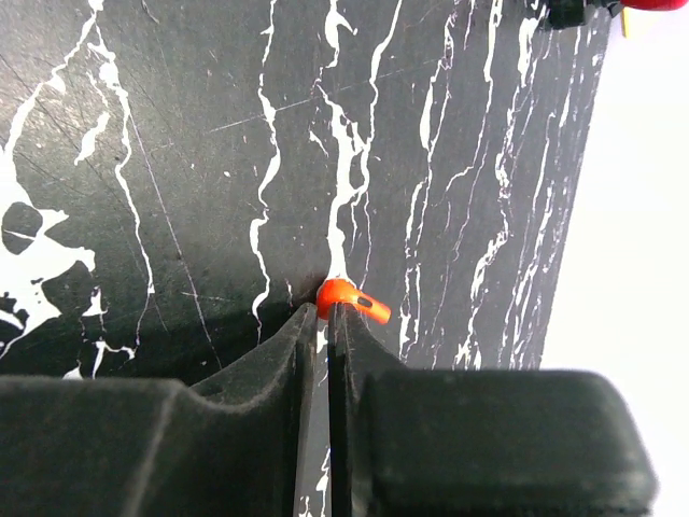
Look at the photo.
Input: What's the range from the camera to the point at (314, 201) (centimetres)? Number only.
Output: 14.5
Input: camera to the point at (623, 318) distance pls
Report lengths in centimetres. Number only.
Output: 46.4
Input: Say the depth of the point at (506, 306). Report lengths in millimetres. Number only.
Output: 342
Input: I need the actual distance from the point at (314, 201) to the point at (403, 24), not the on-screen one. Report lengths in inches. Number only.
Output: 3.2
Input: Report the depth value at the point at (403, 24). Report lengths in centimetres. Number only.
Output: 16.4
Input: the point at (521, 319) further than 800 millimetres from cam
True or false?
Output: false
